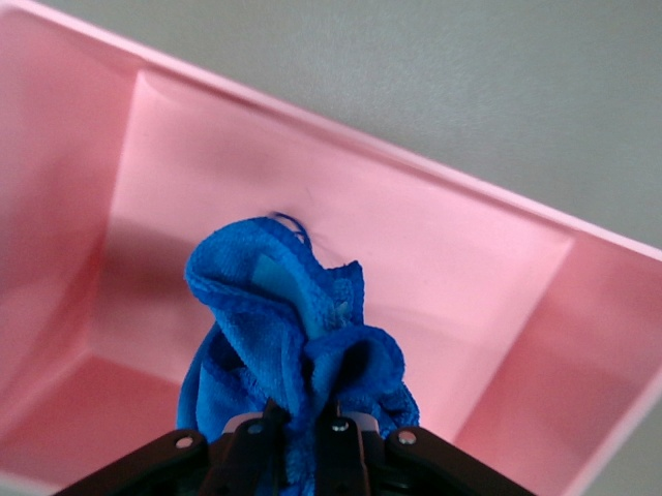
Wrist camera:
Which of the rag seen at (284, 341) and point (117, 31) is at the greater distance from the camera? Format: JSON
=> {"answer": "point (117, 31)"}
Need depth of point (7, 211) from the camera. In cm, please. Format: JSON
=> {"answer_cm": 19}
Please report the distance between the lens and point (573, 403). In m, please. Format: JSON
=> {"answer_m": 0.22}
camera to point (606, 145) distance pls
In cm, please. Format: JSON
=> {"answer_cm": 24}
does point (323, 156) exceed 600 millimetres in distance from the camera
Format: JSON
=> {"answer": false}
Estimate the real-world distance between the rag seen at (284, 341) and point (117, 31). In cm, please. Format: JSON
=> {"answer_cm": 21}
